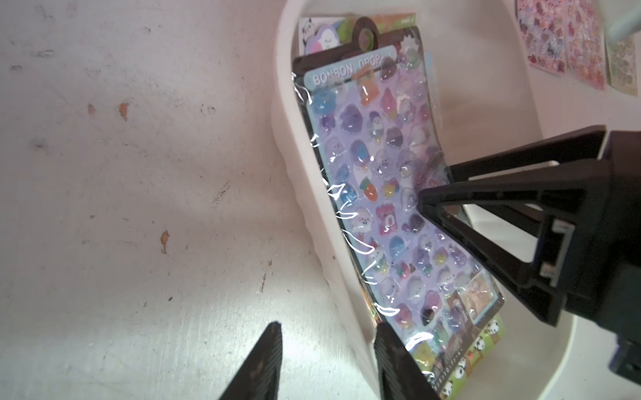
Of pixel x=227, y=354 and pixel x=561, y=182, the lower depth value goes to pixel x=561, y=182.
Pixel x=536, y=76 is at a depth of 269 millimeters.
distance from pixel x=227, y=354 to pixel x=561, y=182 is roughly 180 millimeters
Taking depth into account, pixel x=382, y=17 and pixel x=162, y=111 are 125 millimeters apart.
